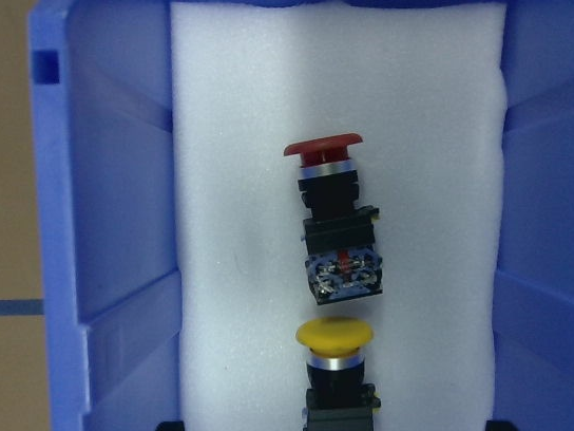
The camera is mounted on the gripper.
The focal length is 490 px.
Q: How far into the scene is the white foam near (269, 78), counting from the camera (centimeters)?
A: 25.2 cm.
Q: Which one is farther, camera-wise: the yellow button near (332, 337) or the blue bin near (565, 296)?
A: The yellow button.
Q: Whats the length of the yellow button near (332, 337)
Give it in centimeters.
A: 3.7 cm.
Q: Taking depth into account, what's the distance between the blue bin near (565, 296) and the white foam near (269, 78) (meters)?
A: 0.172 m.
